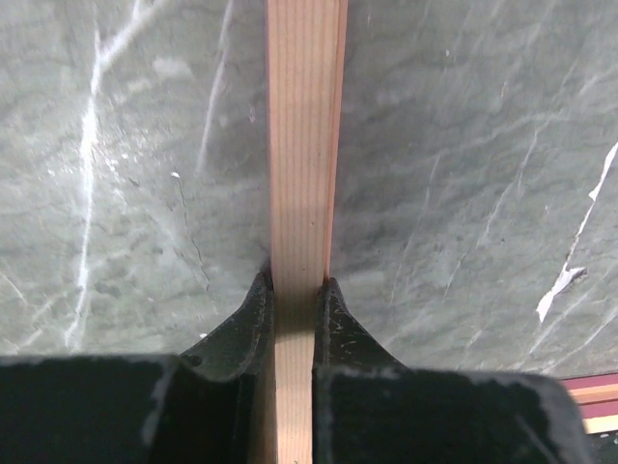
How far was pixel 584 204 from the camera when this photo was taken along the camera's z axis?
154 mm

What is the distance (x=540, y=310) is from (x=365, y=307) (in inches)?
3.29

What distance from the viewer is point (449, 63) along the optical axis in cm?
11.8

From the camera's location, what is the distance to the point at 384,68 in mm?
117

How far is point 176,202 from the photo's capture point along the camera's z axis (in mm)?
130

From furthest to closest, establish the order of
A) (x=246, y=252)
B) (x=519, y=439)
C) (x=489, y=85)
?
1. (x=246, y=252)
2. (x=489, y=85)
3. (x=519, y=439)

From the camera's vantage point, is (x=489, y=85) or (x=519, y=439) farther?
(x=489, y=85)

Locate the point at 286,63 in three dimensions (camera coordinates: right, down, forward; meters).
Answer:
(-0.005, -0.039, 0.098)

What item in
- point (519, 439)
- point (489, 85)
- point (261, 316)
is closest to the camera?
point (519, 439)

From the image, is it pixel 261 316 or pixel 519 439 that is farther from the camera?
pixel 261 316

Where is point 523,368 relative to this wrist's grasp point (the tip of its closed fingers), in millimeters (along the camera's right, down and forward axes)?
(111, 51, 58)

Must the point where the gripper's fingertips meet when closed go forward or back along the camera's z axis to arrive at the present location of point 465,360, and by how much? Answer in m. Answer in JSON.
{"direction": "forward", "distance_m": 0.046}

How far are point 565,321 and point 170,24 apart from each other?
20.1cm

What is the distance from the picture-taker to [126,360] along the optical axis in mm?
35

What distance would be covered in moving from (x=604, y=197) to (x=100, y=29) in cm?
17.4

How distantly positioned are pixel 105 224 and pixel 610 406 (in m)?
0.267

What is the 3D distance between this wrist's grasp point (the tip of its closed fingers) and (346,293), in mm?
21

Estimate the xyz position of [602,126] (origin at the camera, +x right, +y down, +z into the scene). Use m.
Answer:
(0.099, -0.036, 0.136)

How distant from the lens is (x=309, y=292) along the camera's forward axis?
0.419 ft

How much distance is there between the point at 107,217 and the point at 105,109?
1.33 inches

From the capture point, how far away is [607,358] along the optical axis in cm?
21.3

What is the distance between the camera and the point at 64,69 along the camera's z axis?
10.6 cm

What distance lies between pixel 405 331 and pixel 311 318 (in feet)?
0.297

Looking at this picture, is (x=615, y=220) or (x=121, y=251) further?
(x=615, y=220)

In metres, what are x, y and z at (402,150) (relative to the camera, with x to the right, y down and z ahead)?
(0.030, -0.026, 0.131)

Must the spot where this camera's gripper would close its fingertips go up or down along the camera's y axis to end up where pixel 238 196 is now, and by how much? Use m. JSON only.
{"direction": "up", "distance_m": 0.029}

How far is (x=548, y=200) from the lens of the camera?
0.150 m
